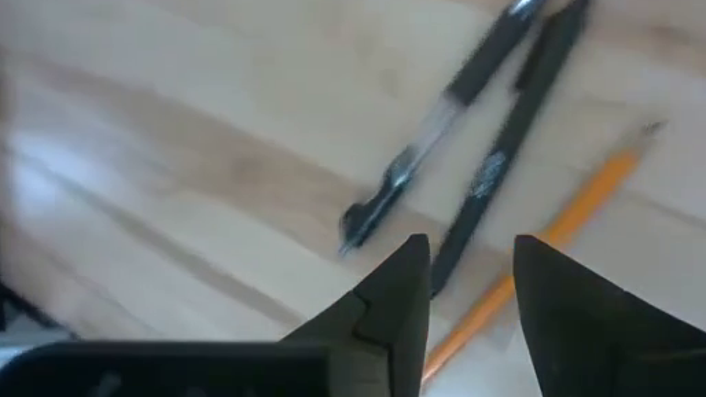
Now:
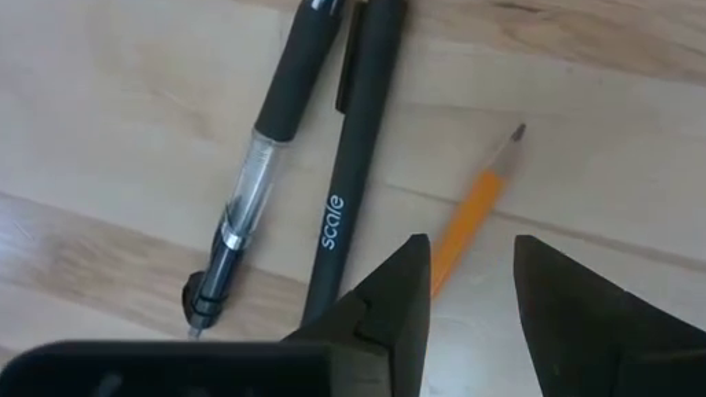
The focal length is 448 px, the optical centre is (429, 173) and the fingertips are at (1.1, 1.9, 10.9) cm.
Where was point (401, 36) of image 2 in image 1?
[576, 42]
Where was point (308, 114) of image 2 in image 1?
[486, 91]
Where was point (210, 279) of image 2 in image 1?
[374, 208]
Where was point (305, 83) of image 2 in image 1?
[495, 66]
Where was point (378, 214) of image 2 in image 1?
[523, 177]
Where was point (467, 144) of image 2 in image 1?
[606, 131]
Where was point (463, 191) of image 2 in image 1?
[598, 167]
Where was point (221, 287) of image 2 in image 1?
[377, 217]
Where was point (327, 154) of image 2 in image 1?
[495, 122]
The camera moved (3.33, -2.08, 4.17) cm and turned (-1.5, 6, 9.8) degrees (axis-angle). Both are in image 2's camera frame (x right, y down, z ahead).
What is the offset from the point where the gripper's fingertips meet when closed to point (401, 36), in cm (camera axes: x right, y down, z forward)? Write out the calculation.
Same point in image 1: (576, 42)
Lens distortion: small
Without the rotation = (576, 42) rotated by (1.5, -6, -9.8) degrees = (502, 14)
Shift in x = 502 - 401 = 101 px
Pixels from centre = 502 - 429 = 73 px
Depth = (focal length * move right - pixels from centre * move ahead) / shift = (448 * 3.33 - 73 * 4.17) / 101 = (1491.84 - 304.41) / 101 = 1187.43 / 101 = 11.8 cm
Right of the camera = (x - centre x) * depth / focal length = (401 - 429) * 11.8 / 448 = -0.7 cm
Down from the camera = (y - centre y) * depth / focal length = (36 - 173) * 11.8 / 448 = -3.6 cm
Offset = (right, down, depth) - fingertips = (-0.7, -3.6, 11.8) - (1.1, 1.9, 10.9) = (-1.8, -5.5, 0.9) cm
Would closing now pinch that exact spot? no
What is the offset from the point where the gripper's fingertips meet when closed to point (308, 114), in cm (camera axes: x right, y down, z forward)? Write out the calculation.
Same point in image 1: (486, 91)
Lens distortion: small
Without the rotation = (486, 91) rotated by (1.5, -6, -9.8) degrees = (423, 75)
Shift in x = 423 - 308 = 115 px
Pixels from centre = 423 - 429 = -6 px
Depth = (focal length * move right - pixels from centre * move ahead) / shift = (448 * 3.33 - (-6) * 4.17) / 115 = (1491.84 - (-25.02)) / 115 = 1516.86 / 115 = 13.2 cm
Right of the camera = (x - centre x) * depth / focal length = (308 - 429) * 13.2 / 448 = -3.6 cm
Down from the camera = (y - centre y) * depth / focal length = (114 - 173) * 13.2 / 448 = -1.7 cm
Offset = (right, down, depth) - fingertips = (-3.6, -1.7, 13.2) - (1.1, 1.9, 10.9) = (-4.7, -3.6, 2.3) cm
Would closing now pinch that exact spot? no
